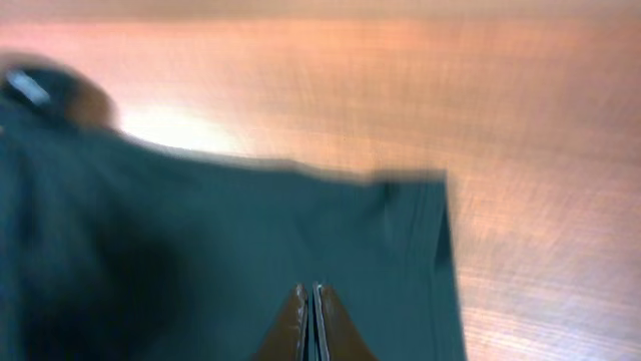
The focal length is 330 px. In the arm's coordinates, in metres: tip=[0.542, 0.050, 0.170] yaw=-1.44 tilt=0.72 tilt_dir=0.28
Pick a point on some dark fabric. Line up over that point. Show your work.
Dark fabric: pixel (161, 245)
Where the gripper would land: (346, 283)
Error right in the image ≈ -0.167 m
Error up in the image ≈ 0.030 m
Image right, in the arm's axes = (cos(yaw), sin(yaw)) = (cos(-1.44), sin(-1.44)) = (0.130, -0.991)
Image up, in the arm's axes = (-sin(yaw), cos(yaw)) = (0.991, 0.130)
Move = error right * image right + error up * image up = -0.167 * (0.130, -0.991) + 0.030 * (0.991, 0.130) = (0.008, 0.169) m
New position = tip + move = (0.542, 0.050) + (0.008, 0.169) = (0.550, 0.219) m
Distance to move = sqrt(0.008^2 + 0.169^2) = 0.169 m
Lined up before moving (within 0.02 m)? 0.169 >= 0.02, so no
